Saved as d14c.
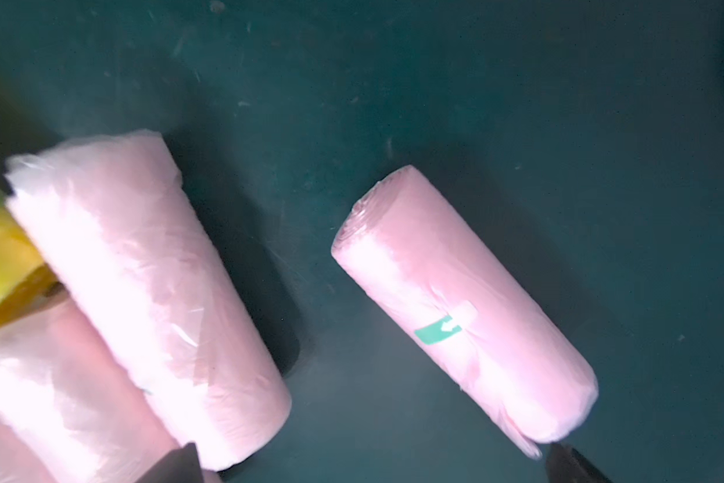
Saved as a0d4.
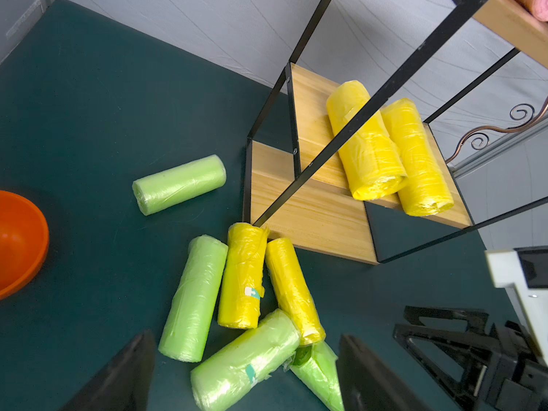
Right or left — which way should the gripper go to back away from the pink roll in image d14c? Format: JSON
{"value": "left"}
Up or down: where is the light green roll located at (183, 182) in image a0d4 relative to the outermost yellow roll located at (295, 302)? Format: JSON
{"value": "up"}
